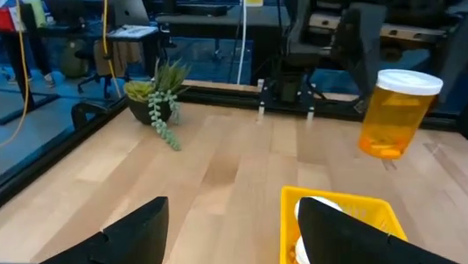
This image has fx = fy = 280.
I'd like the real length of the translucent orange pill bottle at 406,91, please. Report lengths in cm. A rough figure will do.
about 8 centimeters
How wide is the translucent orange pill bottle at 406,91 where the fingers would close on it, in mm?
about 42 millimeters
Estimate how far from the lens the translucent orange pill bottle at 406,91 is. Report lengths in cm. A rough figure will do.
about 22 centimeters
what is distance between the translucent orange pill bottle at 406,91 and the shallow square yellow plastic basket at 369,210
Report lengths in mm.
about 143 millimeters
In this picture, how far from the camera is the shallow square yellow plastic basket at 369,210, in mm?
about 311 millimeters
